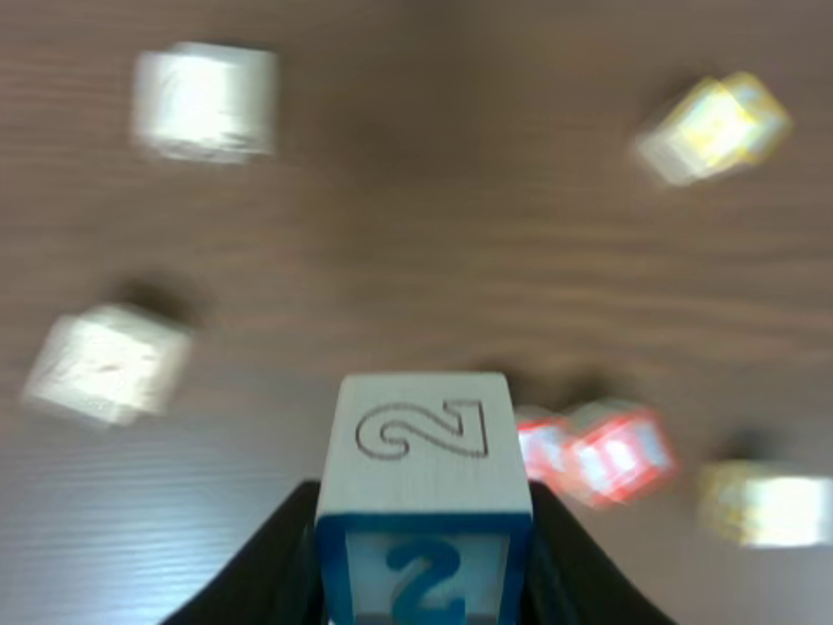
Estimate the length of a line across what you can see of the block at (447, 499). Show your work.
True size ≈ 2.9 cm
Endpoints: (320, 499), (530, 499)
Apparent size = 530 − 320 = 210 px
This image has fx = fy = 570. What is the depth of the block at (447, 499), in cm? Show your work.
Distance from the camera = focal length × true size / apparent size = 570 × 2.9 / 210 = 7.9 cm
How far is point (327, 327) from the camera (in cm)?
23.6
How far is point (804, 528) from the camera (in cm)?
24.6
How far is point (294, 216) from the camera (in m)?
0.235
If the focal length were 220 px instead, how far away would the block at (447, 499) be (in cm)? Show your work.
Distance from the camera = focal length × true size / apparent size = 220 × 2.9 / 210 = 3.0 cm
